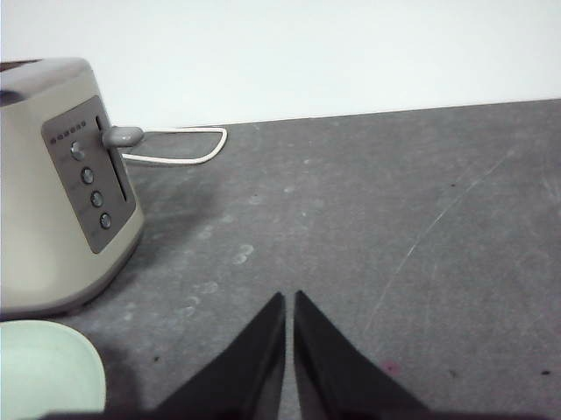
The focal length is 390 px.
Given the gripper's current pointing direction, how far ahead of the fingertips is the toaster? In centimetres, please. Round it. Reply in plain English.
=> Around 18cm to go.
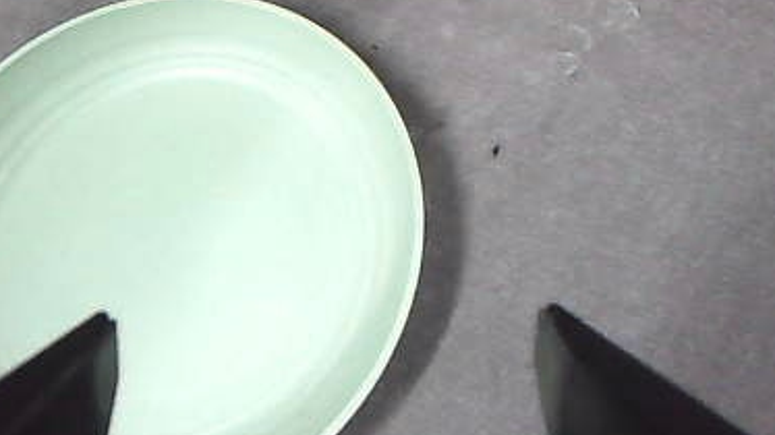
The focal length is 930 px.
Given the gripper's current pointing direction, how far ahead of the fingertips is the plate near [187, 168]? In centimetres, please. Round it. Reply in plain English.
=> Around 23cm to go.
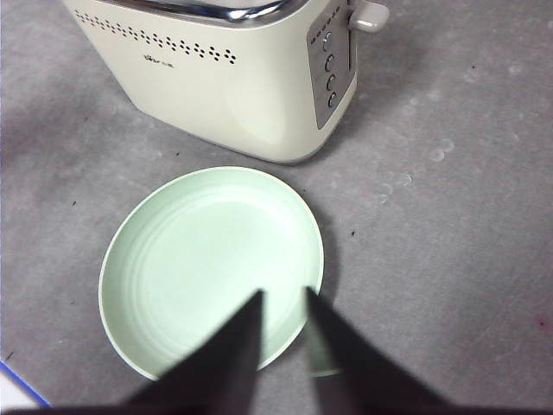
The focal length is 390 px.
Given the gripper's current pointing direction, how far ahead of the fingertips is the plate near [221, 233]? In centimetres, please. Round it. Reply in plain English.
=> Around 24cm to go.
